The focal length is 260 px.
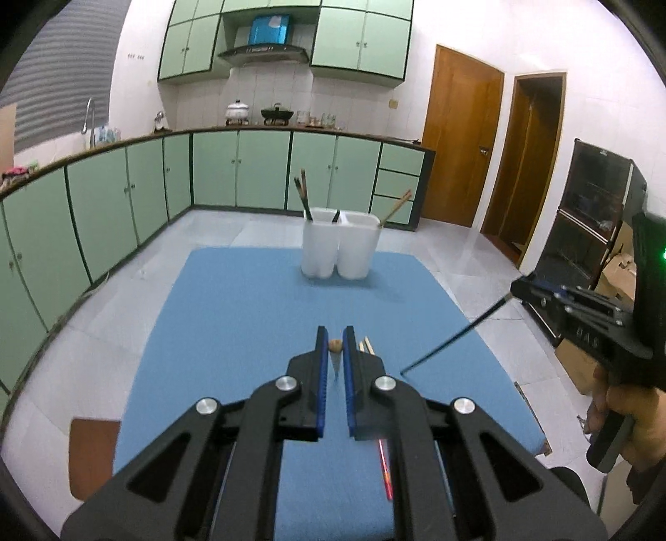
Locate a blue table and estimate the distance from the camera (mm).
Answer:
(250,316), 403 mm

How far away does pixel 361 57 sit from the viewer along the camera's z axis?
1548mm

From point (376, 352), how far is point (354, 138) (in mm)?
1924

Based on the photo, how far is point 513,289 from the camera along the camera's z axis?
0.189m

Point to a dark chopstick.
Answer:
[454, 339]

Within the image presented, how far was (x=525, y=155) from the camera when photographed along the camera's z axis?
2.108 metres

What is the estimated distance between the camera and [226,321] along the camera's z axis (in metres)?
0.386

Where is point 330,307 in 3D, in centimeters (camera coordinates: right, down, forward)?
(-0.8, 6.2, 45.4)

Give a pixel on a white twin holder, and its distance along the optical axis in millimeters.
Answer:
(339, 246), 504 millimeters

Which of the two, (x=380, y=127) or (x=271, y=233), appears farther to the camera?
(x=380, y=127)

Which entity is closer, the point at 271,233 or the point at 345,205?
the point at 271,233

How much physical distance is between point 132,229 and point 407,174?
217.0 centimetres

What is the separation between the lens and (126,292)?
3.497 ft

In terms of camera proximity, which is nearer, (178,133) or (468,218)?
(178,133)

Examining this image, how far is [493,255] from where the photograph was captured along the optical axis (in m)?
2.174

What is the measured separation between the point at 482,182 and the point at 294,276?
2.934 metres

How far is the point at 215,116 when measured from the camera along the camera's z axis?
7.053ft

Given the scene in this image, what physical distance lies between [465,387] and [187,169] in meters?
2.471

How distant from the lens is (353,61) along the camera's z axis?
1573mm

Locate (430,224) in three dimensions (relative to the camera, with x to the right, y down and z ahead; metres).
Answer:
(1.023, -0.517, 2.583)
